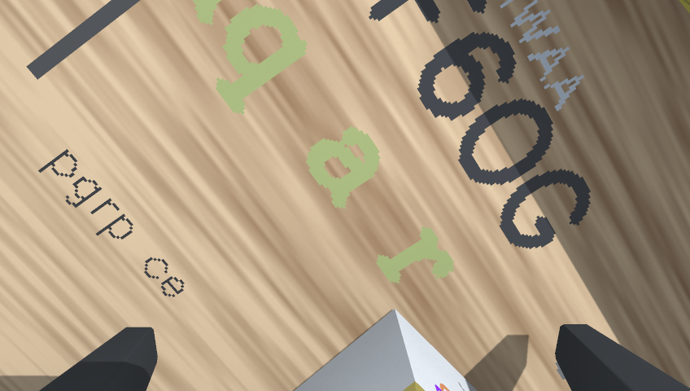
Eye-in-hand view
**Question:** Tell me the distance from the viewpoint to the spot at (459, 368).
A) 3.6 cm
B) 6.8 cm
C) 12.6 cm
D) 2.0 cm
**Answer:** C

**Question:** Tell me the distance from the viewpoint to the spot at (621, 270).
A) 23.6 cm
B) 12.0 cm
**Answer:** B

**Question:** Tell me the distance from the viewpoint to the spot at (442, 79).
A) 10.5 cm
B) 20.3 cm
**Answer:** A

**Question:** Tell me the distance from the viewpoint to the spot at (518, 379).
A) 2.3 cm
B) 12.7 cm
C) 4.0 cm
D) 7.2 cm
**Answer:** B

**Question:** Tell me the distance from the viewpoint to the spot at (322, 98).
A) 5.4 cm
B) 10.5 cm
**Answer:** B

